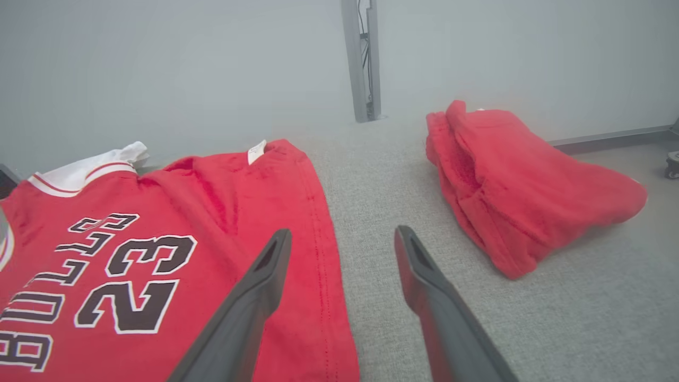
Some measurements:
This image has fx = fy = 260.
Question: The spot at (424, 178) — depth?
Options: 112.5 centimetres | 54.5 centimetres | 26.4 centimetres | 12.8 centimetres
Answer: 26.4 centimetres

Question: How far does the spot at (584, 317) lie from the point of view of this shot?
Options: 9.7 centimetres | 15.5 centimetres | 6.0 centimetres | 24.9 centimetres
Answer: 15.5 centimetres

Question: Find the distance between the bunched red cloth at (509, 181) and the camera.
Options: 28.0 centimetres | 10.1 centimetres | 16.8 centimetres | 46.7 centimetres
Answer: 16.8 centimetres

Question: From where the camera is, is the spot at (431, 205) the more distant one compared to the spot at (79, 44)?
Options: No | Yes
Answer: No

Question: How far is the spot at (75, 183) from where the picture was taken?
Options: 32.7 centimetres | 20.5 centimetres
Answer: 32.7 centimetres

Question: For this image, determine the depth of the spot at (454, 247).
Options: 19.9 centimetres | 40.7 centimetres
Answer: 19.9 centimetres

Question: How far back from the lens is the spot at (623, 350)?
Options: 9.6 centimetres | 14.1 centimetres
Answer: 14.1 centimetres

